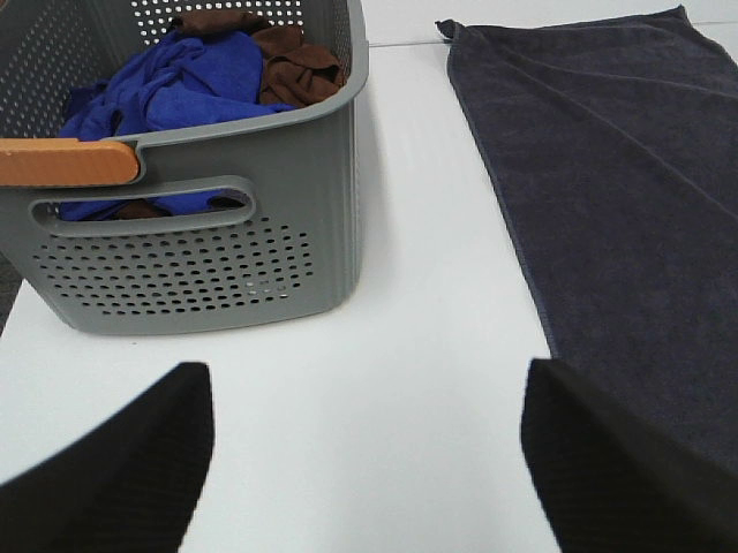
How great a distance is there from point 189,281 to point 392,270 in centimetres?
16.2

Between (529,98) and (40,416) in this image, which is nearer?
(40,416)

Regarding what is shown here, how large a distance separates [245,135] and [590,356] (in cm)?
27.9

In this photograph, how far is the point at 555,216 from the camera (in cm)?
49.2

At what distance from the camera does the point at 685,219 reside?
1.606 feet

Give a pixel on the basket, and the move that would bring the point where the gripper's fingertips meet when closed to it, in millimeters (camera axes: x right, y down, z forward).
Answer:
[231,266], offset (-85, -22, 236)

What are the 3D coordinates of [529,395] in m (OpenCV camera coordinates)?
(0.033, 0.030, 0.117)

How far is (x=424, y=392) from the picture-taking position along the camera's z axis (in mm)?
383

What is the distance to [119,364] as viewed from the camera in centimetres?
40.1

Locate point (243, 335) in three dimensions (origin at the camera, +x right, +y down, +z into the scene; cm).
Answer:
(-8.9, 6.2, 41.5)

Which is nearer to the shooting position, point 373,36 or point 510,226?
point 510,226

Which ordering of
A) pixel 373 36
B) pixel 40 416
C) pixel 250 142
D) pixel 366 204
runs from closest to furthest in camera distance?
pixel 250 142 → pixel 40 416 → pixel 366 204 → pixel 373 36

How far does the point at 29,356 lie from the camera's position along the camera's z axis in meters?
0.406

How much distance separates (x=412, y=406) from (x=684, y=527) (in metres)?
0.319

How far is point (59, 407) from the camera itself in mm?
380

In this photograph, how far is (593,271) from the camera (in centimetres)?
45.1

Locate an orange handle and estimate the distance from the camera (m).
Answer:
(65, 160), 0.262 m

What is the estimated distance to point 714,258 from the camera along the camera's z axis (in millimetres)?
459

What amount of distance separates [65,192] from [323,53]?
0.333m
